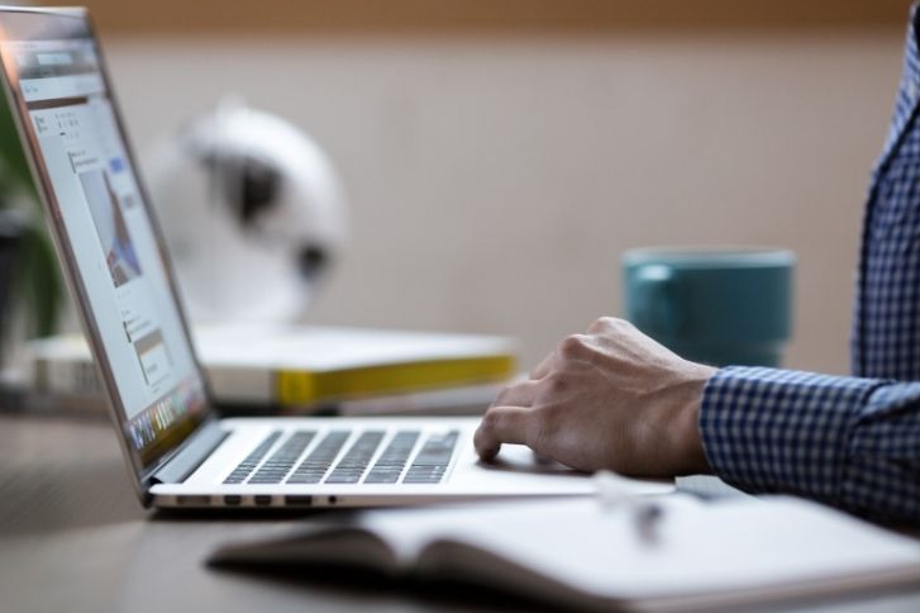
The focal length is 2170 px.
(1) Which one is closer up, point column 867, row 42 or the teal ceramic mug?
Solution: The nearer one is the teal ceramic mug.
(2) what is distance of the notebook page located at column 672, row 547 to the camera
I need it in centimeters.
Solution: About 80 centimeters.
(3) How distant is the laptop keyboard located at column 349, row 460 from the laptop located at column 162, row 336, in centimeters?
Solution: About 13 centimeters.
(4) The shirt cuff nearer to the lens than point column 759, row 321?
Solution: yep
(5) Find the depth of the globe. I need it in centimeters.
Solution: I'd say 164 centimeters.
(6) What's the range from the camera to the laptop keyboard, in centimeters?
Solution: Its depth is about 104 centimeters.
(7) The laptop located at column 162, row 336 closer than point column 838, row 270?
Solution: yep
